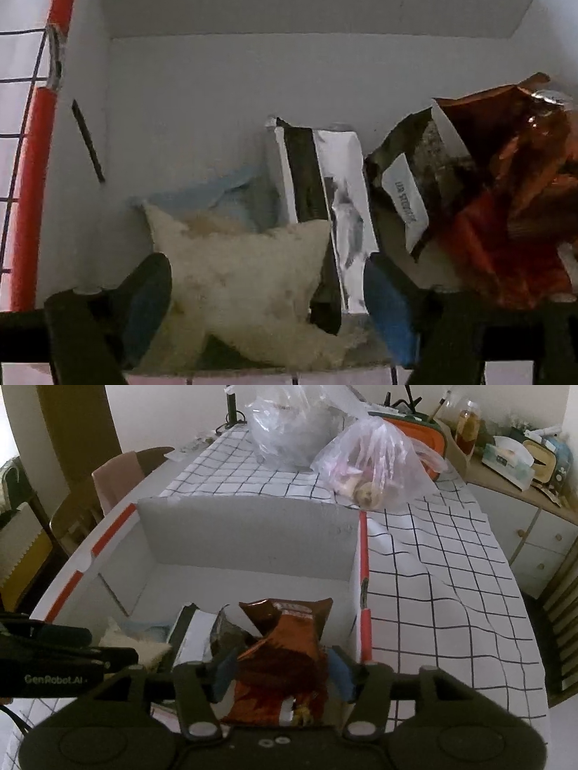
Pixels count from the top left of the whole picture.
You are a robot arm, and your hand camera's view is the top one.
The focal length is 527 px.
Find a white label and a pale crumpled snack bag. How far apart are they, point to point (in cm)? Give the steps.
White label: pixel (405, 177), depth ≈ 23.5 cm
Pale crumpled snack bag: pixel (246, 282), depth ≈ 19.1 cm
Difference in the image plane ≈ 7.9 cm
Depth difference = 23.5 − 19.1 = 4.4 cm
Distance = √(difference in the image plane² + depth difference²) = √(7.9² + 4.4²) = 9.0 cm
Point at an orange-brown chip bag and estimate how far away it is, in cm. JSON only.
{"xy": [527, 191], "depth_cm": 20.6}
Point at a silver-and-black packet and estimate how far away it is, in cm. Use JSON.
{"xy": [331, 191], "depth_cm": 24.4}
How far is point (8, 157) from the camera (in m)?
0.26
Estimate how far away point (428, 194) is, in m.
0.23
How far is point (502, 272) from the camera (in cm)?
22.1
